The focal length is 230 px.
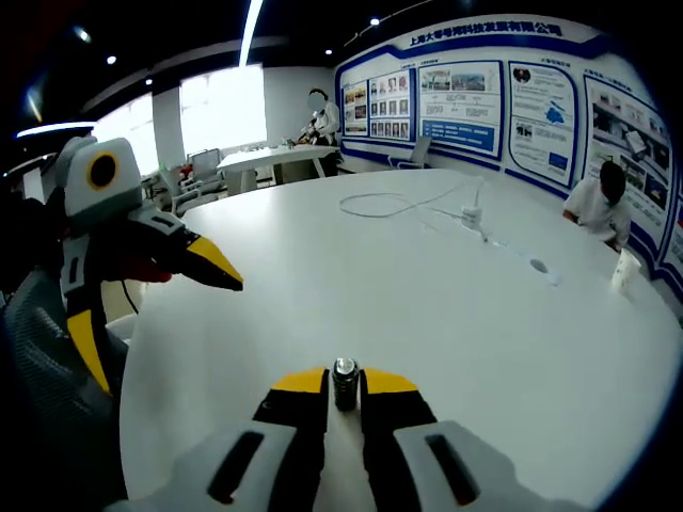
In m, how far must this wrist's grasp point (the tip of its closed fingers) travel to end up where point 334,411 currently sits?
0.050

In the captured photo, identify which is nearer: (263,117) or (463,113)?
(463,113)

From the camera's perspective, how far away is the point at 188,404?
0.414 ft

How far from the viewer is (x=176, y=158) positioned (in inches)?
122.05

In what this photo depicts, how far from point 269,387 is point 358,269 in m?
0.181

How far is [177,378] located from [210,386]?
41 millimetres

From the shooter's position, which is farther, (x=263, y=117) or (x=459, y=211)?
(x=263, y=117)

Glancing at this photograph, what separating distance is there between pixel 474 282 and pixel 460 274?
2.2 cm

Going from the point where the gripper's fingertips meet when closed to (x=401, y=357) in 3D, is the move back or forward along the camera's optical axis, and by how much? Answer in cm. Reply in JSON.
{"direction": "forward", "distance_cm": 5.1}

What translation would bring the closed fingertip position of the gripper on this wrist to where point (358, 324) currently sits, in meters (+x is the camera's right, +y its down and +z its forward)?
(0.008, -0.002, 0.086)

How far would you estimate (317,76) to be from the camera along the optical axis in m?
3.467

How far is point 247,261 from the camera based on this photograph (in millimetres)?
309

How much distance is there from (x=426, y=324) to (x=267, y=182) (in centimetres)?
436.1

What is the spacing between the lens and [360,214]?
1.456ft

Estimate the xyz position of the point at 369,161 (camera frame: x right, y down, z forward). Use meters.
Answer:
(0.420, -1.787, 3.638)

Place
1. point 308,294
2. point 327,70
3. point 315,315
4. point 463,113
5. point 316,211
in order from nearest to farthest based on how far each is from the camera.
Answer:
point 315,315 → point 308,294 → point 316,211 → point 463,113 → point 327,70

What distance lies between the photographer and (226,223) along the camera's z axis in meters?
0.445

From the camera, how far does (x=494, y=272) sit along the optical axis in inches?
10.73

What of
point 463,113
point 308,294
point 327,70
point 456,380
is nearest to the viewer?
point 456,380

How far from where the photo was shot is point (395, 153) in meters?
2.998

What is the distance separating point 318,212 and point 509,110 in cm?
215.9

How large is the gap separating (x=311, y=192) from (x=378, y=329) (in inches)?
19.18

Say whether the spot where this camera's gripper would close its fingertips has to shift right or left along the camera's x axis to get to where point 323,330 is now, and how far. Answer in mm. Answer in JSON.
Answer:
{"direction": "left", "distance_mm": 25}

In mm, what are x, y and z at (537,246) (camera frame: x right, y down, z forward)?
(394, -34, 336)

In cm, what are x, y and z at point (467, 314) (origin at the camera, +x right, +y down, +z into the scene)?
(13.2, 5.5, 21.3)

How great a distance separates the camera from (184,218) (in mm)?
510
